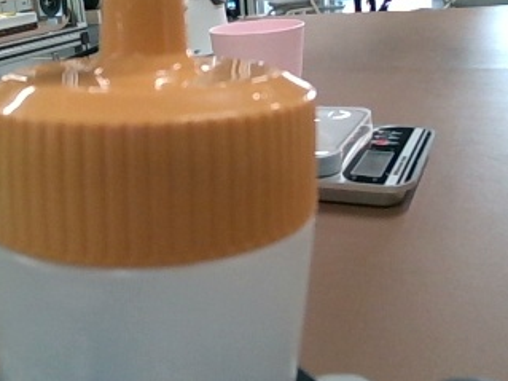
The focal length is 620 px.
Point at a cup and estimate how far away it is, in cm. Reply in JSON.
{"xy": [268, 40], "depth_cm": 46.1}
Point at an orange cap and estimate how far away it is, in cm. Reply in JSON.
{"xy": [144, 153], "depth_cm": 7.5}
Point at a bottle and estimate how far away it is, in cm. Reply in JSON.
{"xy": [140, 185], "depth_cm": 7.6}
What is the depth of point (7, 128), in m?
0.080
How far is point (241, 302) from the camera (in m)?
0.085
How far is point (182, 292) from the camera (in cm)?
7.9
